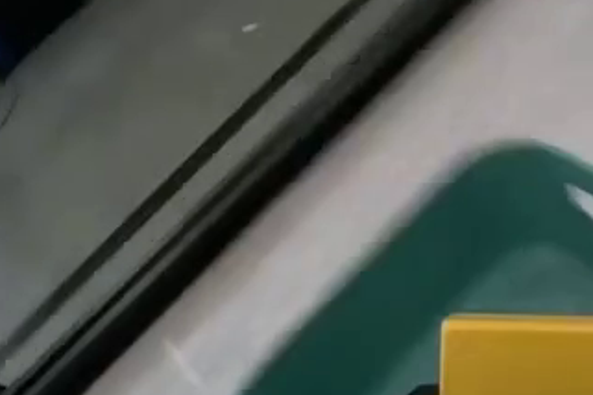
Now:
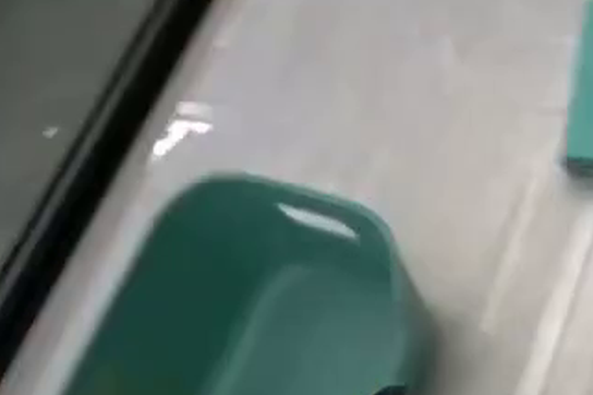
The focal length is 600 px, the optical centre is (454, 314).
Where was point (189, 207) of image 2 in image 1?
[488, 162]
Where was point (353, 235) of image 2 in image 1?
out of view
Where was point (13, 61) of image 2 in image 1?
out of view
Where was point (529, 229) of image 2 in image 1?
out of view
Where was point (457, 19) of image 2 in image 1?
out of view
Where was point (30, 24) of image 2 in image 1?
out of view
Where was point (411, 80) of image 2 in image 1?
out of view
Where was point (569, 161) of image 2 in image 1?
out of view
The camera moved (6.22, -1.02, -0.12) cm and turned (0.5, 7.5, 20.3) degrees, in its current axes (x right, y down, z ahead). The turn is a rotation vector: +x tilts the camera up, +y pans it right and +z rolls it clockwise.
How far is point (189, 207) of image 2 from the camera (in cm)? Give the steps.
In image 1: (488, 162)
Lens distortion: small
Corrected for the turn = (488, 162) rotated by (-0.5, -7.5, -20.3) degrees = (357, 178)
Disparity in x = 357 - 189 = 168 px
Pixels from centre = 357 - 454 = -97 px
Depth = (focal length × move right - pixels from centre × move ahead) / disparity = (600 × 6.22 - (-97) × (-0.12)) / 168 = (3732 - 11.64) / 168 = 3720.36 / 168 = 22.1 cm
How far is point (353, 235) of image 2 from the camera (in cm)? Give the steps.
In image 1: out of view, so can't triangulate
Depth ≈ 20.9 cm
